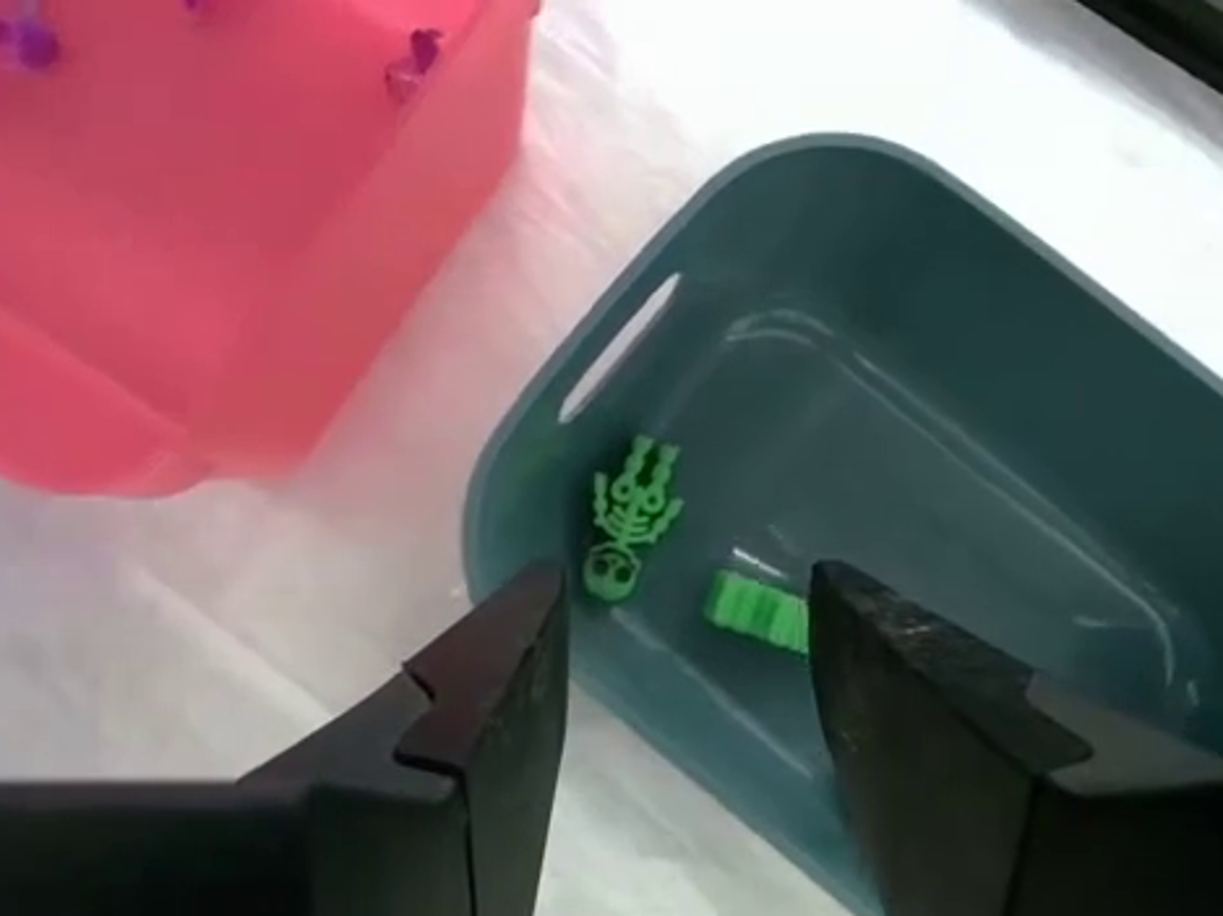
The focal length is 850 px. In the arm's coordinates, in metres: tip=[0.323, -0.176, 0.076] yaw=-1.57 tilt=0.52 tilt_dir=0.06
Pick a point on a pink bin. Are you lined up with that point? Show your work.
Pink bin: pixel (126, 236)
Where the gripper would land: (692, 606)
Gap right in the picture ≈ -0.128 m
Gap up in the picture ≈ 0.082 m
Picture right, in the arm's axes = (cos(yaw), sin(yaw)) = (cos(-1.57), sin(-1.57)) = (0.001, -1.000)
Picture up, in the arm's axes = (-sin(yaw), cos(yaw)) = (1.000, 0.001)
Move = gap right × picture right + gap up × picture up = -0.128 × (0.001, -1.000) + 0.082 × (1.000, 0.001) = (0.082, 0.128) m
Target = tip + move = (0.323, -0.176) + (0.082, 0.128) = (0.405, -0.048) m
Length of the move = √(0.082² + 0.128²) = 0.152 m
Lined up (within 0.02 m)? 0.152 ≥ 0.02, so no
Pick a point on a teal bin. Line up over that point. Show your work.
Teal bin: pixel (942, 426)
Where the gripper would land: (692, 606)
Gap right in the picture ≈ 0.055 m
Gap up in the picture ≈ 0.039 m
Picture right, in the arm's axes = (cos(yaw), sin(yaw)) = (cos(-1.57), sin(-1.57)) = (0.001, -1.000)
Picture up, in the arm's axes = (-sin(yaw), cos(yaw)) = (1.000, 0.001)
Move = gap right × picture right + gap up × picture up = 0.055 × (0.001, -1.000) + 0.039 × (1.000, 0.001) = (0.039, -0.055) m
Target = tip + move = (0.323, -0.176) + (0.039, -0.055) = (0.362, -0.231) m
Length of the move = √(0.039² + (-0.055)²) = 0.067 m
Lined up already (within 0.02 m)? 0.067 ≥ 0.02, so no
